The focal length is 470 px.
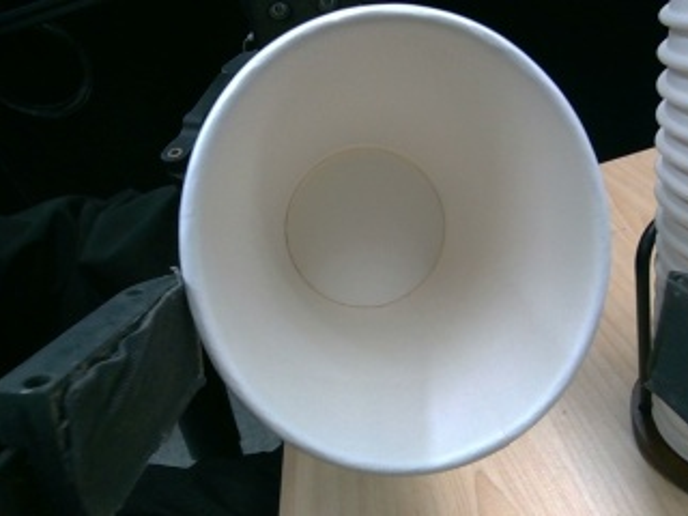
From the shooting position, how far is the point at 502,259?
0.126 meters

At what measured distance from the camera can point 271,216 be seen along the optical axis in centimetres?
14.0

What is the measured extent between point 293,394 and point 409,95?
75 millimetres

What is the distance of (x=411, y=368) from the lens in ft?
0.408

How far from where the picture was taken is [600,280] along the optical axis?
92mm

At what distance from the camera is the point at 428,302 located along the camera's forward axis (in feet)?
0.490

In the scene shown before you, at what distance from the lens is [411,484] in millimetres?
283

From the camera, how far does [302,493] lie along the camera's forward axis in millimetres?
302

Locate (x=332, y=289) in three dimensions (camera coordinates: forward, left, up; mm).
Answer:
(164, 4, -11)

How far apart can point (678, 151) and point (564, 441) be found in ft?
0.608

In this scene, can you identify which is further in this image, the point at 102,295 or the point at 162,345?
the point at 102,295

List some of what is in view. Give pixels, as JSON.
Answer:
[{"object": "dark ring-shaped holder", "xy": [682, 461]}]

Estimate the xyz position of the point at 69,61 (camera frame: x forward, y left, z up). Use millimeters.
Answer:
(1152, 641, 464)

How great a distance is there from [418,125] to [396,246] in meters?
0.048

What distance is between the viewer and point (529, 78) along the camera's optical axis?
8.8cm

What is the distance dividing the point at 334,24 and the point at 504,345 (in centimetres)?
8.1

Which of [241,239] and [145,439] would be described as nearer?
[145,439]

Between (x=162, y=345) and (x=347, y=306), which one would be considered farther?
(x=347, y=306)
